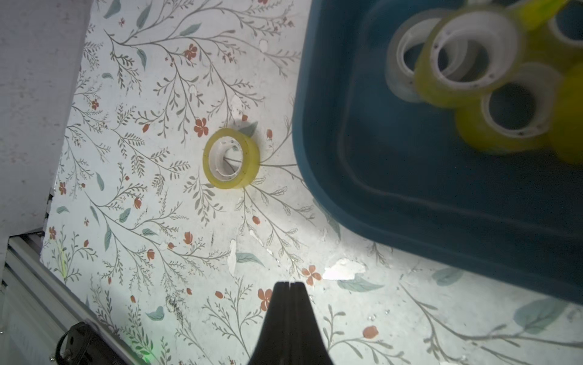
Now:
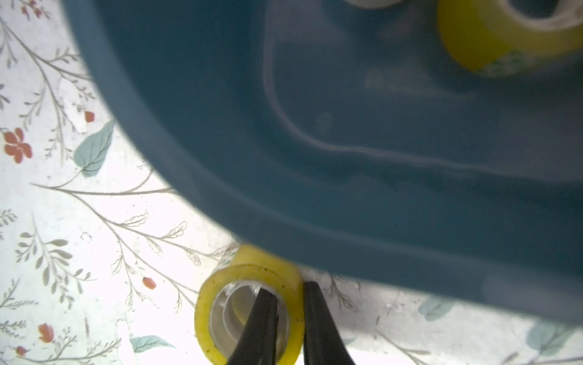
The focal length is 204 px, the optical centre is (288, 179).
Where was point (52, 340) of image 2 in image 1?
[190, 243]
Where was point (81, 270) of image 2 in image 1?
[218, 204]
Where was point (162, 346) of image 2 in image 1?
[254, 261]
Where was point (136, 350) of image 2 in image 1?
[238, 261]
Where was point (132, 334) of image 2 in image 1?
[238, 249]
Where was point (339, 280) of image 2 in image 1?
[379, 243]
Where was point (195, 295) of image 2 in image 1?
[282, 233]
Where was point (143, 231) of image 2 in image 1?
[259, 188]
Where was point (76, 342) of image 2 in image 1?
[203, 247]
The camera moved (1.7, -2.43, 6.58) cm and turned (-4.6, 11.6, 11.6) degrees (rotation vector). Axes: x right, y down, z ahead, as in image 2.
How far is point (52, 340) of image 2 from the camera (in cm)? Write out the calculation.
Same point in image 1: (190, 243)
Lens distortion: small, but non-square pixels can throw off triangulation
Depth by eye ≈ 12.5 cm
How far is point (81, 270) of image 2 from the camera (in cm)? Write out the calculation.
Same point in image 1: (218, 204)
Lens distortion: small
With the camera's turn undone = (218, 204) rotated by (4.6, -11.6, -11.6) degrees = (175, 208)
Shift in x = 175 − 81 = 94 px
Pixels from centre = 175 − 288 = -113 px
Depth = (focal length × move right − pixels from centre × move ahead) / shift = (204 × 1.7 − (-113) × 6.58) / 94 = (346.8 − (-743.54)) / 94 = 1090.34 / 94 = 11.6 cm
